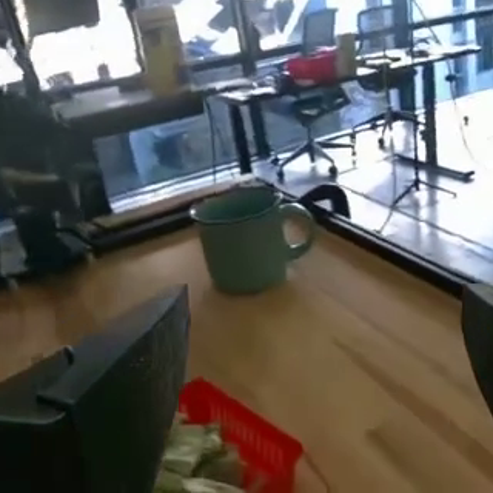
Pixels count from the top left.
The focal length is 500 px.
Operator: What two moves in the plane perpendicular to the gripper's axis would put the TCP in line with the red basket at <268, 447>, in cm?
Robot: 2.3 cm to the left, 19.6 cm down
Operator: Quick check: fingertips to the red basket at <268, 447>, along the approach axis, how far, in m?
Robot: 0.154 m
